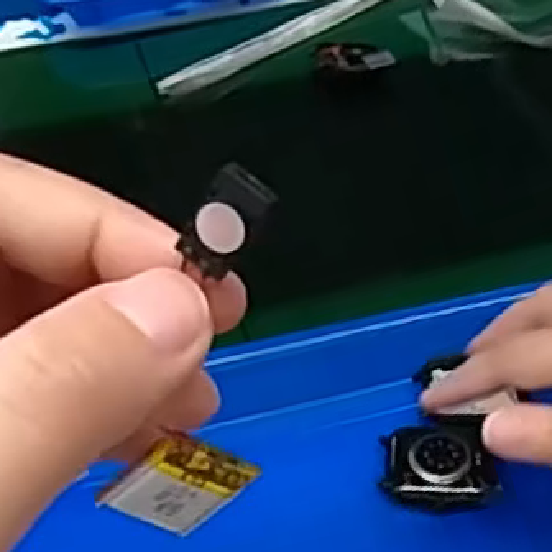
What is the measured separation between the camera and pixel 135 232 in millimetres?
138

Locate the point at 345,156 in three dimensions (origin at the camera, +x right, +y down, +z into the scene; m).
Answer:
(0.078, -0.132, 1.090)

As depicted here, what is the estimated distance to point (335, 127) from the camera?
1.080 metres

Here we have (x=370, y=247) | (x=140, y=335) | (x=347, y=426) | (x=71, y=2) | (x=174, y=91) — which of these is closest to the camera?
(x=140, y=335)

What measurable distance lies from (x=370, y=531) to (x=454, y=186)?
2.711 feet

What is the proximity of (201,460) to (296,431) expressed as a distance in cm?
23.0

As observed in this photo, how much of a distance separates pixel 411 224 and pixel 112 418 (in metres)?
1.028

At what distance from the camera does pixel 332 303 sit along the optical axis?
3.576ft

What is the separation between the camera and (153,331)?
126mm

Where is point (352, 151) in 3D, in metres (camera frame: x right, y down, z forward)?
(0.085, -0.137, 1.092)

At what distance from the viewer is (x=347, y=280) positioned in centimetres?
110.4

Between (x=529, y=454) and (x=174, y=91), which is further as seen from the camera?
(x=174, y=91)

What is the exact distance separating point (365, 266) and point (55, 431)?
1.012 m

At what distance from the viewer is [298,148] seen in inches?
42.06

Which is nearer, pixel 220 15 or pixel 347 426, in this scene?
pixel 347 426

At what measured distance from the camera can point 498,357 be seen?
320 mm

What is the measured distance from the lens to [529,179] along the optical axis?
2.035 meters

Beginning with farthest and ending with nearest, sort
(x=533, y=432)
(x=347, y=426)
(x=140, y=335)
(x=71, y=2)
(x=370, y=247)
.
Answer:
(x=370, y=247)
(x=71, y=2)
(x=347, y=426)
(x=533, y=432)
(x=140, y=335)

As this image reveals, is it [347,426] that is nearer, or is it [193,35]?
[347,426]

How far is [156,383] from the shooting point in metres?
0.123

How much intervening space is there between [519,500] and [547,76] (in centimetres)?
171.9

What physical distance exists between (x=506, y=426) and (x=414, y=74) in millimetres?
856

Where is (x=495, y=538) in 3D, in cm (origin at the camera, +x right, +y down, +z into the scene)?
(8.1, 9.7, 35.1)
